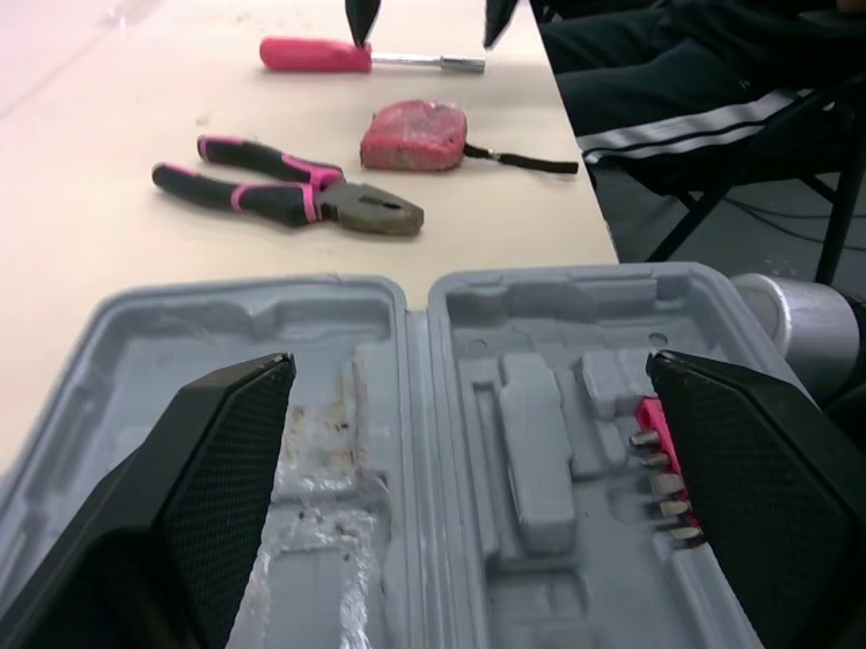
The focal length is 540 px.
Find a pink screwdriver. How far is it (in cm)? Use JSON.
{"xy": [287, 54], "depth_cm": 40.0}
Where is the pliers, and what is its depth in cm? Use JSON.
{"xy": [314, 192], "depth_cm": 27.5}
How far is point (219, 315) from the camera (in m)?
0.209
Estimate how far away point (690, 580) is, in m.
0.137
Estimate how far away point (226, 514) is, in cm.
6.9
